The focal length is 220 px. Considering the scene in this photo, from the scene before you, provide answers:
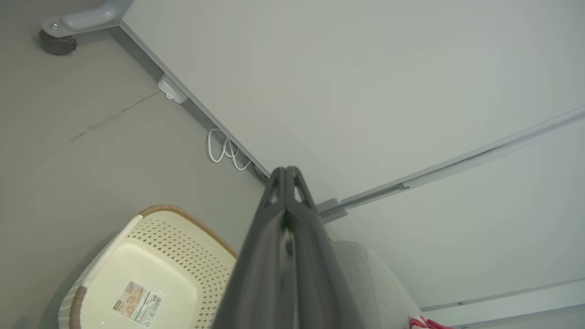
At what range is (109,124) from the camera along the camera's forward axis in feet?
1.733

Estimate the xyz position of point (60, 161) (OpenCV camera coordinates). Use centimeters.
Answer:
(-45.7, 0.8, 41.6)

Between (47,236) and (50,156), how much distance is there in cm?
15.2

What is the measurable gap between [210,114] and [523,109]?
97.7cm

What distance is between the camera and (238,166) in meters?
0.871

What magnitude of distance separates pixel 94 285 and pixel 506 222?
1379 mm

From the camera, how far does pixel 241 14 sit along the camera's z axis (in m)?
0.564

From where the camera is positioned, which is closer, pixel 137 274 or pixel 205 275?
pixel 137 274

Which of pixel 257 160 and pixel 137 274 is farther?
pixel 257 160

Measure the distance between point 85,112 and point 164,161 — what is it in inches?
8.14

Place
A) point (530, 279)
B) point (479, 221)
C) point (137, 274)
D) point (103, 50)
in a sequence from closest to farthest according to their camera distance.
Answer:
point (137, 274) → point (103, 50) → point (479, 221) → point (530, 279)

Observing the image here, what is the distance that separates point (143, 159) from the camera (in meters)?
0.565

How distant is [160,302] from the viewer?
0.447 metres

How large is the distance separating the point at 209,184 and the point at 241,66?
1.241 ft

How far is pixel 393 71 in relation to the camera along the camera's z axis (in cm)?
61.6

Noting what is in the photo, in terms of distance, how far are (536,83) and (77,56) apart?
1.227 meters

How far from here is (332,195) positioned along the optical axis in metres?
0.939

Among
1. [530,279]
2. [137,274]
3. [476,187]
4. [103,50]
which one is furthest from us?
[530,279]

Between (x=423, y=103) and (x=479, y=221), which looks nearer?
(x=423, y=103)

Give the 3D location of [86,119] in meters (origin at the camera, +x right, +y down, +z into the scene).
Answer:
(-0.470, -0.089, 0.489)

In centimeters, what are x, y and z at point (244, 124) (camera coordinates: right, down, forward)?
(-16.6, -11.4, 76.5)

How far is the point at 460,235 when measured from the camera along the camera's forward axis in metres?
1.002

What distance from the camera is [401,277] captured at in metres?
1.273
